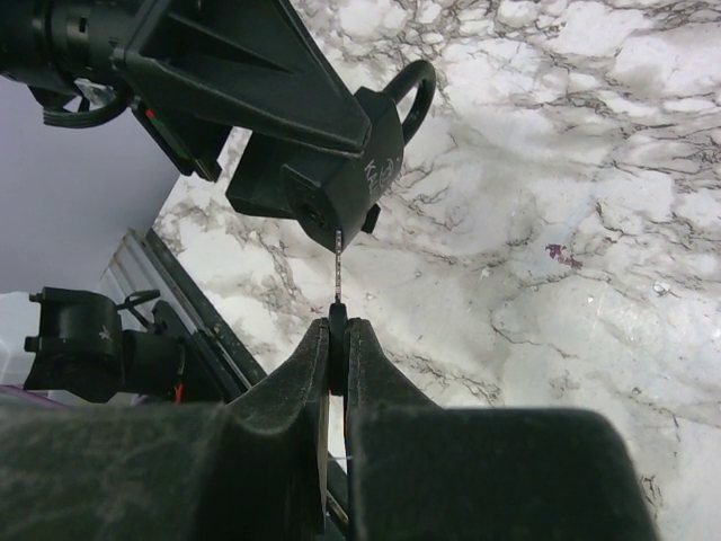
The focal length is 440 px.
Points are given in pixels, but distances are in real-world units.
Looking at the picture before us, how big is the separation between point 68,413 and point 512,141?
1.074 feet

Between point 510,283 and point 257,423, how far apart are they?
0.805 feet

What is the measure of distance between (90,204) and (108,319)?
30.3cm

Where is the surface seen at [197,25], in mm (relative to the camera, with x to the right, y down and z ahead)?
(-58, -86, 152)

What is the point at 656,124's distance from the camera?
0.853 ft

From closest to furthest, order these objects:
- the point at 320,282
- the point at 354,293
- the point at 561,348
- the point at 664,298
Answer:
the point at 664,298, the point at 561,348, the point at 354,293, the point at 320,282

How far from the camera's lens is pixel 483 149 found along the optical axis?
1.076 feet

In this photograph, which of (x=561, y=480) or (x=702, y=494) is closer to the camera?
(x=561, y=480)

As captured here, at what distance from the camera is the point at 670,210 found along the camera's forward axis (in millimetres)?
243

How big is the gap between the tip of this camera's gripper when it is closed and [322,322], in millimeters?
12

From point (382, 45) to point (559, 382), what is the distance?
354mm

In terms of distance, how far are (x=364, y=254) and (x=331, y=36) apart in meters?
0.281

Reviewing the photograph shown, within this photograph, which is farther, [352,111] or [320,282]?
[320,282]

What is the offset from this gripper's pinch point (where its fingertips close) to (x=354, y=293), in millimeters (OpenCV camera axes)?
(-2, -3, 215)

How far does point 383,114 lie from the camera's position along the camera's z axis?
16.3 centimetres

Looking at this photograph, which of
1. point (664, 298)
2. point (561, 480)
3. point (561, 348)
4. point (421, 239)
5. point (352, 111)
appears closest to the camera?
point (561, 480)

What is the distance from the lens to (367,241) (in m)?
0.372

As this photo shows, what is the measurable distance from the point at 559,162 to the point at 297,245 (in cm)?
23.9

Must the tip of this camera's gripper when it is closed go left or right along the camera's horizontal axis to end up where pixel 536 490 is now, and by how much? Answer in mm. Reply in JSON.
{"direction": "right", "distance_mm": 18}

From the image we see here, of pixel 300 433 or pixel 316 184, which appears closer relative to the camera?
pixel 300 433

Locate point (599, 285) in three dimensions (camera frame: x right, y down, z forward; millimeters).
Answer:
(136, 7, 253)

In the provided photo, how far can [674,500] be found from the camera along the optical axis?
0.207 meters

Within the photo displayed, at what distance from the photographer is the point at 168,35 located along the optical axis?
151mm

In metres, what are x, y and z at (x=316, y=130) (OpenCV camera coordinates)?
(-0.016, -0.048, 0.148)

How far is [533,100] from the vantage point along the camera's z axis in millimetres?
315

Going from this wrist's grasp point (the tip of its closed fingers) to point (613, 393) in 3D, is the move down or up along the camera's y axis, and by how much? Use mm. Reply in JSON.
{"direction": "down", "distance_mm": 45}

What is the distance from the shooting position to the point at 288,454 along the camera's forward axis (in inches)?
2.43
